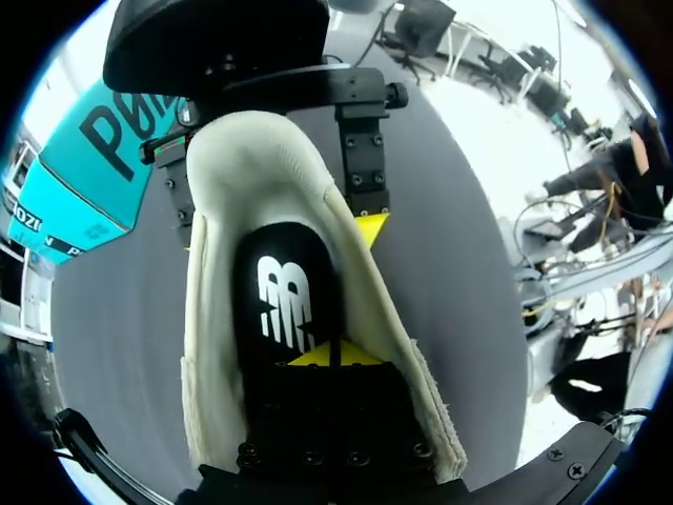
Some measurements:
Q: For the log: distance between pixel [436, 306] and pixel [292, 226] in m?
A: Straight line: 0.121 metres.
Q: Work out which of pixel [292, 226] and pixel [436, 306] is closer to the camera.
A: Pixel [292, 226] is closest.
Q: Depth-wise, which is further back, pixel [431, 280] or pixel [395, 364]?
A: Pixel [431, 280] is more distant.
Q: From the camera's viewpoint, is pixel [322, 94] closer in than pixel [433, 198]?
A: Yes.
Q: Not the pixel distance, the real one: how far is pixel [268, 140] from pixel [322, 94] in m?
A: Estimated: 0.035 metres.
